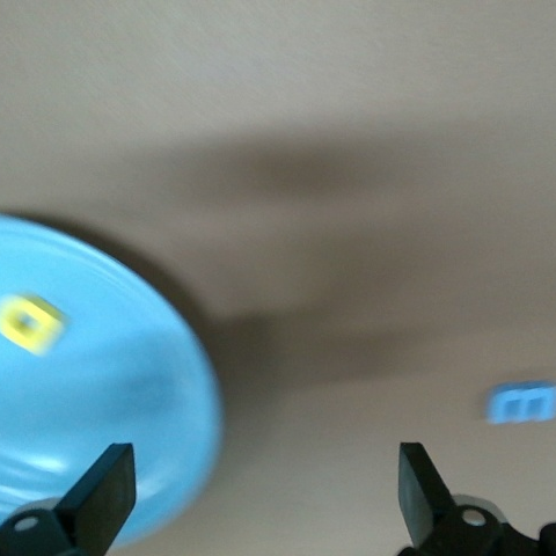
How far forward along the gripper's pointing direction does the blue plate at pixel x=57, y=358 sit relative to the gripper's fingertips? About 6.1 cm.
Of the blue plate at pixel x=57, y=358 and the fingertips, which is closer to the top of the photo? The blue plate at pixel x=57, y=358.
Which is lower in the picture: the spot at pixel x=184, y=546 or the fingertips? The spot at pixel x=184, y=546.
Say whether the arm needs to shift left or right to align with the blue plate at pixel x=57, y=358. Left.
